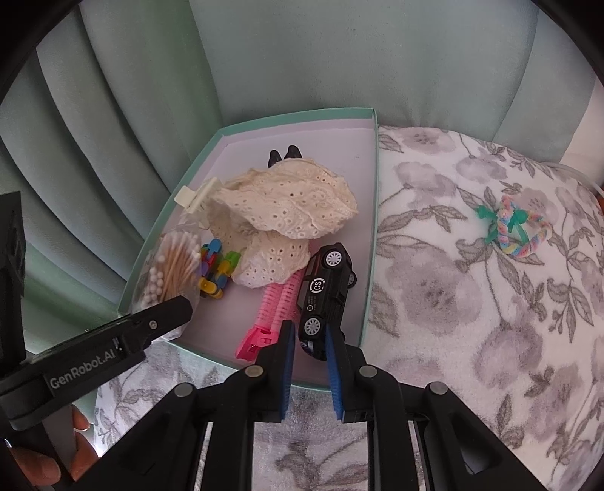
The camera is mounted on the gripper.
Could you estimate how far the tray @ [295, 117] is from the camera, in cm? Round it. It's about 26 centimetres away.
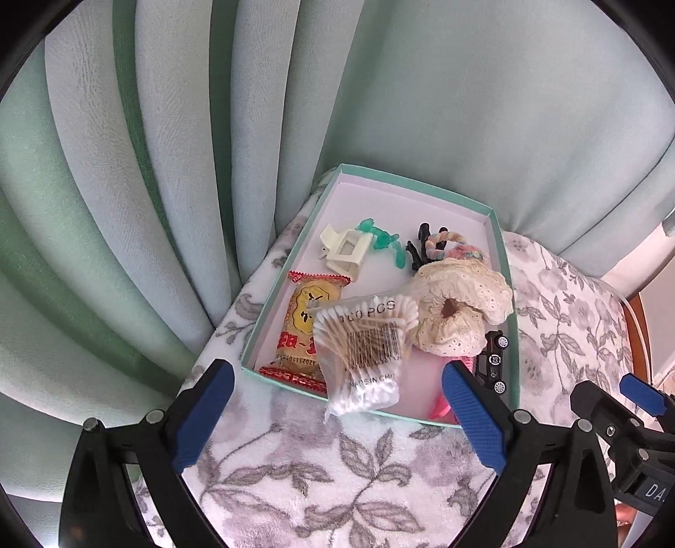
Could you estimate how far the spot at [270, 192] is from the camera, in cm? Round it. It's about 21 centimetres away.
